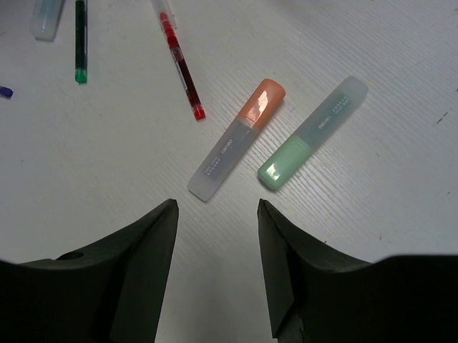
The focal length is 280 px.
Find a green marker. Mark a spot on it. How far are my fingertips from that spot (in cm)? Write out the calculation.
Where the fingertips would meet: at (217, 206), depth ≈ 14.9 cm
Green marker: at (344, 100), depth ≈ 23.0 cm
Forward = object depth - fingertip depth = 23.0 - 14.9 = 8.1 cm
Right of the fingertips ≈ 10.2 cm
Down from the fingertips ≈ -7.9 cm
Straight-line distance = sqrt(forward^2 + right^2 + down^2) = sqrt(8.1^2 + 10.2^2 + (-7.9)^2) = 15.2 cm
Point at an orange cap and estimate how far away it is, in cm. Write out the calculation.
Pixel: (256, 112)
Opposite edges: (248, 124), (278, 83)
Apparent span = sqrt((278 - 248)^2 + (124 - 83)^2) = 51 px
Real span ≈ 4.3 cm
Distance from the camera = focal length * real span / apparent span = 280 * 4.3 / 51 = 23.6 cm
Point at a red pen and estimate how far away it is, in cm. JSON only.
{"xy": [184, 76], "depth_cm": 26.0}
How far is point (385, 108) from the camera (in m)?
0.24
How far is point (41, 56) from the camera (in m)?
0.29
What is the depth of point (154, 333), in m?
0.11
